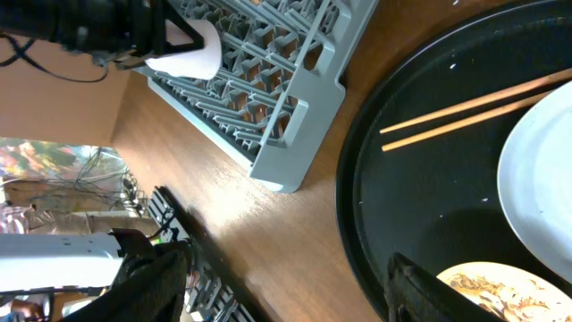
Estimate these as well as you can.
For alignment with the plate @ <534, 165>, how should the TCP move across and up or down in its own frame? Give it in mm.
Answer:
It's 225mm right and 40mm down in the gripper's frame.
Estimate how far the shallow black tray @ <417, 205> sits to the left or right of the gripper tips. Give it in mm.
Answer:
For the shallow black tray @ <417, 205>: 147mm right.
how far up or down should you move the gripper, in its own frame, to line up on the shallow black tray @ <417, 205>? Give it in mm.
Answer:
You'd move 107mm down.
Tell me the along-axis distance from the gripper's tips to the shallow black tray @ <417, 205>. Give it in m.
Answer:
About 0.200m, forward only.
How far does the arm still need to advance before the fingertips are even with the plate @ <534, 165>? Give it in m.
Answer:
Still 0.163m.
